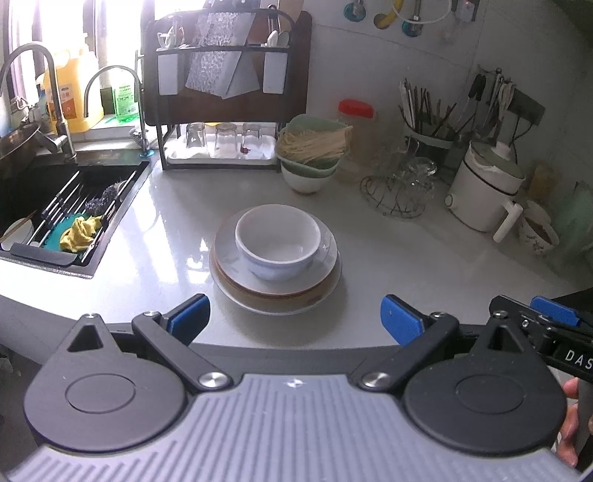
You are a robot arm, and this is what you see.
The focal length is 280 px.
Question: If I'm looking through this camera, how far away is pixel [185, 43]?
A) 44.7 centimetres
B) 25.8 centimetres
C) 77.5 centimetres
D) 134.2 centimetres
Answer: A

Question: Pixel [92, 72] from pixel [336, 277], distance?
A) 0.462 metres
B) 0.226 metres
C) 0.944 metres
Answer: C

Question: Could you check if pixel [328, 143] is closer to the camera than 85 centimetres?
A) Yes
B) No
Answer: A

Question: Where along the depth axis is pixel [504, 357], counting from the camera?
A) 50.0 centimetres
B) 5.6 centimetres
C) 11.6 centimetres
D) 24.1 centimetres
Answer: B

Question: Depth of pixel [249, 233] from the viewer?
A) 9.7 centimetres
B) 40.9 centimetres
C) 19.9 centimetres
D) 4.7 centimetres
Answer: B

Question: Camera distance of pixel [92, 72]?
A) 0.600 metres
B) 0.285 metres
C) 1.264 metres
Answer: A

